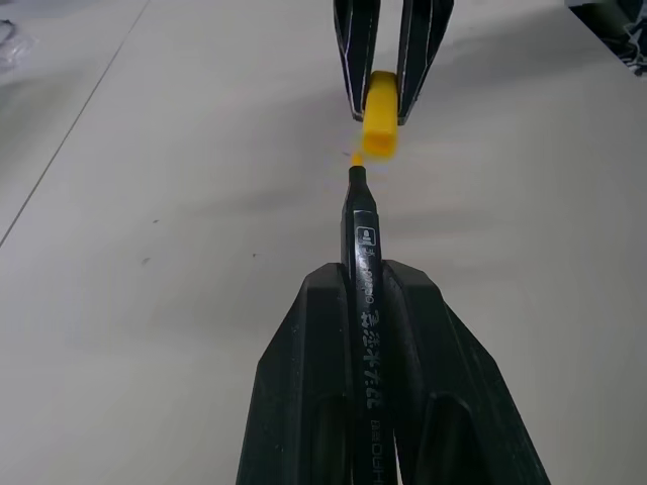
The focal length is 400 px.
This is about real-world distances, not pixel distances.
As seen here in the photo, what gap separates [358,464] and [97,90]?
361mm

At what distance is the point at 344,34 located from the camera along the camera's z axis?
0.129 meters

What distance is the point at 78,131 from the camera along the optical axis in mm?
289

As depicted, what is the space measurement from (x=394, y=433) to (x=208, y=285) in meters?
0.127

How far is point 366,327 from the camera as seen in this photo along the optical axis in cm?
8.2

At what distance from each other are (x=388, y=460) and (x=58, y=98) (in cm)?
38.6

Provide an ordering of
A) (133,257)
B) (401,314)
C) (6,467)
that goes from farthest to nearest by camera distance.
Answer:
1. (133,257)
2. (6,467)
3. (401,314)

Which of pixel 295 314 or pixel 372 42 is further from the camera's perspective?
pixel 372 42

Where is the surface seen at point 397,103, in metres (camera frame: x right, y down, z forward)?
(0.024, -0.045, 0.126)

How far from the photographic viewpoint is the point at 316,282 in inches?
3.17

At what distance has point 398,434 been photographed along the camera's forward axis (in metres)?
0.068

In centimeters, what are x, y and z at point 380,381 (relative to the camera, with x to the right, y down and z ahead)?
(1.1, 2.6, 7.5)

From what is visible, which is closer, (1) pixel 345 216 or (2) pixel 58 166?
(1) pixel 345 216

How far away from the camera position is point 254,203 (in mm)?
206

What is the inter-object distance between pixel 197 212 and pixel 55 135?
170 millimetres

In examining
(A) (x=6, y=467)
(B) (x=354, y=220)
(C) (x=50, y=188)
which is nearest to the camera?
(B) (x=354, y=220)

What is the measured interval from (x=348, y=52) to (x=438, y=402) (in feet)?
0.364

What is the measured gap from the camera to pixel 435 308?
7.1cm

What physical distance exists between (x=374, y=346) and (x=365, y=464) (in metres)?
0.021

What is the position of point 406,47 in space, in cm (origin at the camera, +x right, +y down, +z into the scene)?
(2.6, -6.2, 12.3)

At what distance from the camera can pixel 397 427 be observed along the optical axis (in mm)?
69

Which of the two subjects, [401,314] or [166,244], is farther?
[166,244]

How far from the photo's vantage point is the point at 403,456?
65mm
